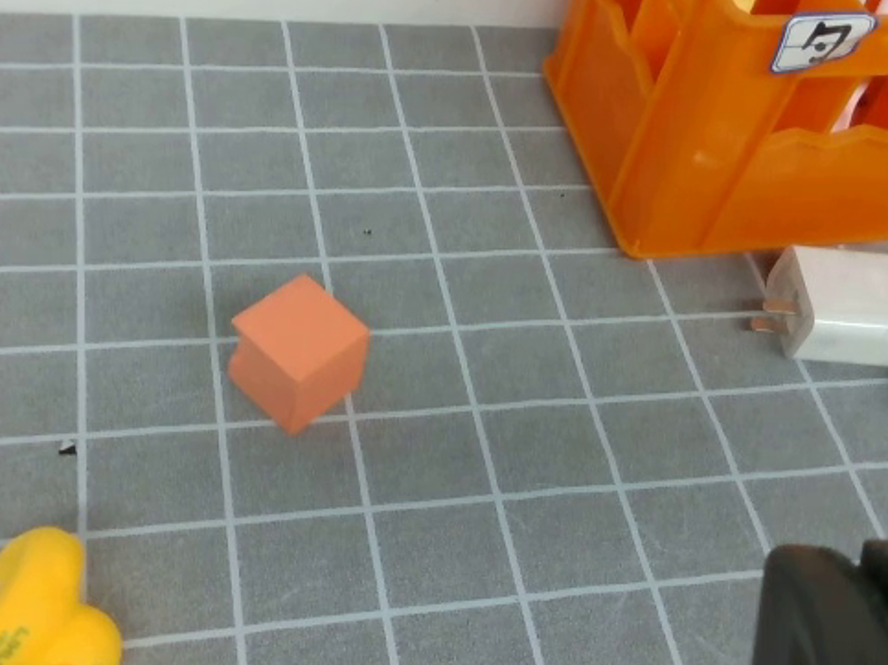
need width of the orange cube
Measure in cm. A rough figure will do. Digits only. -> 5
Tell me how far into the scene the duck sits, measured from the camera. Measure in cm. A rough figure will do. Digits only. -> 31
